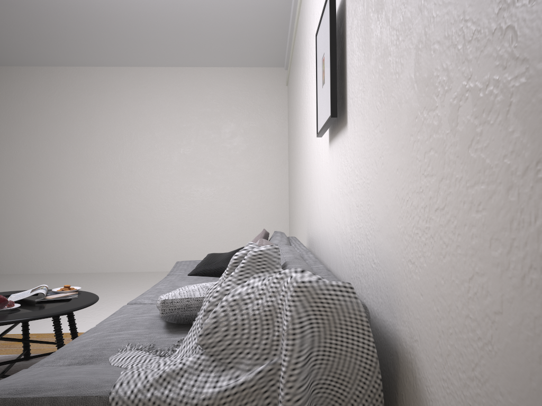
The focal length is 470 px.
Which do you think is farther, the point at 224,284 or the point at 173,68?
the point at 173,68

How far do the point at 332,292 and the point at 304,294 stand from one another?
0.07m

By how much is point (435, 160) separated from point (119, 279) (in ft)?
20.5

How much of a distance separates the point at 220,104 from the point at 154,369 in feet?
21.2

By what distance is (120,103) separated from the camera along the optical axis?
733cm

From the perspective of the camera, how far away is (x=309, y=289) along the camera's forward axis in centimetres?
120

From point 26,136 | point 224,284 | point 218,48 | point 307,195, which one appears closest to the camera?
point 224,284

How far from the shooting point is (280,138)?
7448 mm

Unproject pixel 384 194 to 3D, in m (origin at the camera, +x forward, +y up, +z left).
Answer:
(1.40, 0.03, -0.28)

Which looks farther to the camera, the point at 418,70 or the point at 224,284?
the point at 224,284

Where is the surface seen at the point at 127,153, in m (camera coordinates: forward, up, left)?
(7.33, 0.78, 2.53)

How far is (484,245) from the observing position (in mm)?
759

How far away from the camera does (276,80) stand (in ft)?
24.5

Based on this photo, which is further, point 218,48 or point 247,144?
point 247,144

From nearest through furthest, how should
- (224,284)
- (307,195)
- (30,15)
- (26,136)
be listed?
(224,284)
(307,195)
(30,15)
(26,136)

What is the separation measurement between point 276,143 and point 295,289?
6.35 m

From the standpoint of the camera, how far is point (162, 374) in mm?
1196

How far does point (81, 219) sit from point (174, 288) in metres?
5.00

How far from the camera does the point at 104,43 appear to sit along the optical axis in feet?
20.7

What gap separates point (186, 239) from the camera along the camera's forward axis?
7.36 meters

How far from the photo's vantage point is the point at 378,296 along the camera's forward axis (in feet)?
4.88

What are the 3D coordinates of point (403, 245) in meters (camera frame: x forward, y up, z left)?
(1.21, -0.11, -0.29)

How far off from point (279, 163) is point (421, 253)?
6.44m
